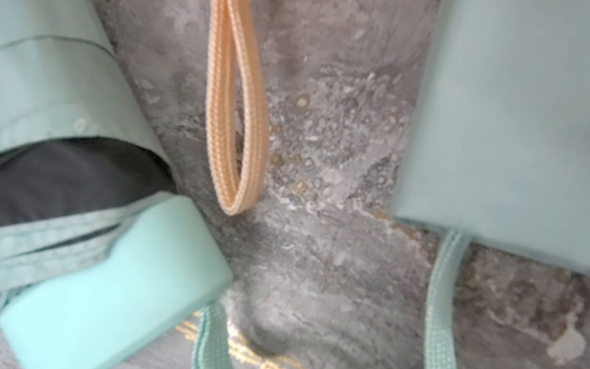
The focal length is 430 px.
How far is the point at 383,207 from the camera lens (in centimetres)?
10.6

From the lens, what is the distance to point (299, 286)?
0.110 metres

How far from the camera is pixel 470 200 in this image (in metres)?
0.062

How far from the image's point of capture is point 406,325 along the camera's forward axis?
0.339ft

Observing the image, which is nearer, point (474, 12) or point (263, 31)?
point (474, 12)

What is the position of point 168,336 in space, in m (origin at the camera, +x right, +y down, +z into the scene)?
(-0.034, 0.039, 0.119)

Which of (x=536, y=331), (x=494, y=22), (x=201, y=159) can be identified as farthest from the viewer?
(x=201, y=159)

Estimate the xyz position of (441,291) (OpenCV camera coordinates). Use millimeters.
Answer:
(30, 21, 86)

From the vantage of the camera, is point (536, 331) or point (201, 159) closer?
point (536, 331)

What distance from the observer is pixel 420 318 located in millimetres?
102

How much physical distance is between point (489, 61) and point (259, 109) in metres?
0.052

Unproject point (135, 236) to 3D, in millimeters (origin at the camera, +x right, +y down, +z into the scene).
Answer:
(-33, 10, 92)

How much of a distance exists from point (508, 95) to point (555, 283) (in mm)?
56

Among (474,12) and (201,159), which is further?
(201,159)

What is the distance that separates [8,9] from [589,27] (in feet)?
0.369

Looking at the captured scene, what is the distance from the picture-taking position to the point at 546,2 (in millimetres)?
60

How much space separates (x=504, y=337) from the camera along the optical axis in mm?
98

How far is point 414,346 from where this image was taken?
10.3 centimetres

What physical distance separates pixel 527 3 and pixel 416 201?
31mm

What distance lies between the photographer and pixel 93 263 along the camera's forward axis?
0.300 feet

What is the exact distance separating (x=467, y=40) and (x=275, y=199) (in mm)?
61

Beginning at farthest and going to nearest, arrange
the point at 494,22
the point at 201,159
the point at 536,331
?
the point at 201,159, the point at 536,331, the point at 494,22
